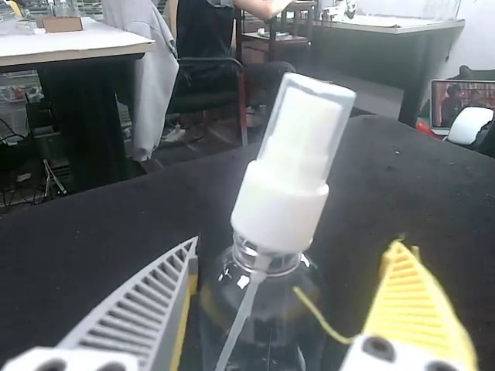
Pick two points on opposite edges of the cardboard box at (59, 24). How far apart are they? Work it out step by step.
Real size ~ 14.8 cm
Endpoints: (37, 24), (81, 24)
Size in the image = 81 - 37 = 44 px
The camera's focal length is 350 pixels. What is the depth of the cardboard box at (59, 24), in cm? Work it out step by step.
Distance from the camera = focal length * real size / size in the image = 350 * 14.8 / 44 = 117.7 cm
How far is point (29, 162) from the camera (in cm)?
138.7
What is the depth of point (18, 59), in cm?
82.7
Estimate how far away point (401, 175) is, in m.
0.345
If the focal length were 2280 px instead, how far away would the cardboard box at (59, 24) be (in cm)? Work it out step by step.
Distance from the camera = focal length * real size / size in the image = 2280 * 14.8 / 44 = 766.9 cm
